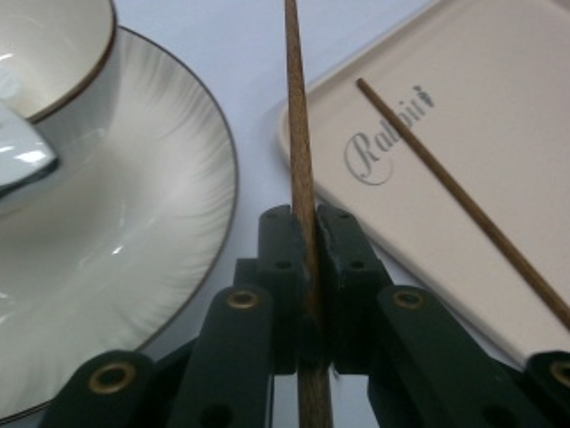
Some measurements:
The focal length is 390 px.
- please estimate depth for the plate at <159, 222>
- 16.4 cm
- please estimate depth for the chopstick at <471, 211>
- 22.3 cm
- please estimate depth for the spot at <485, 154>
- 25.1 cm
- please estimate depth for the tray at <533, 116>
- 28.6 cm
